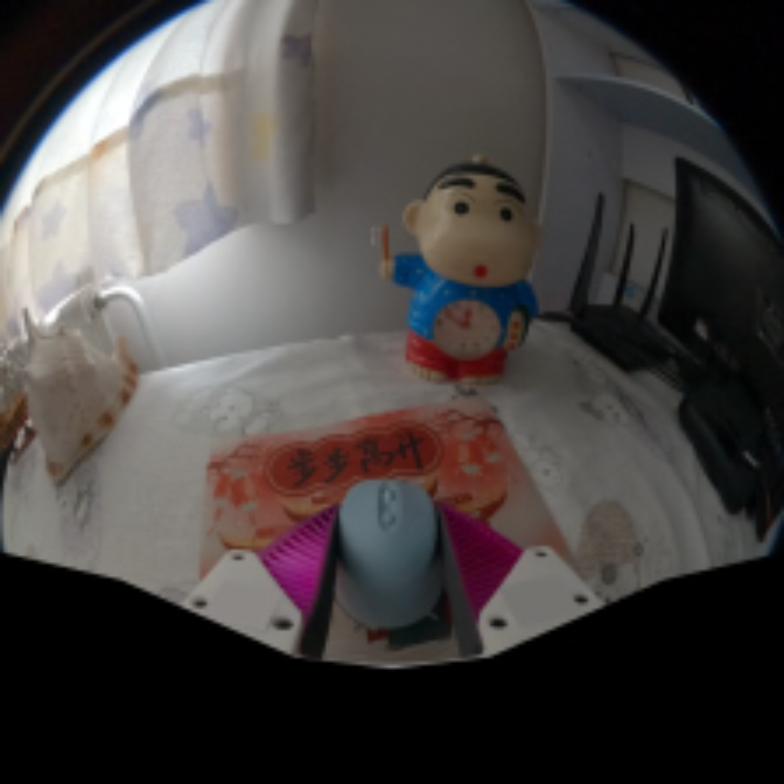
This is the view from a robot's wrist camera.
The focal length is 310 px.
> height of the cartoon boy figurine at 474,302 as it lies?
It's 202 millimeters tall.
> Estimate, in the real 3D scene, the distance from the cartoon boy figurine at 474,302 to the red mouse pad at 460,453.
It's about 129 millimeters.
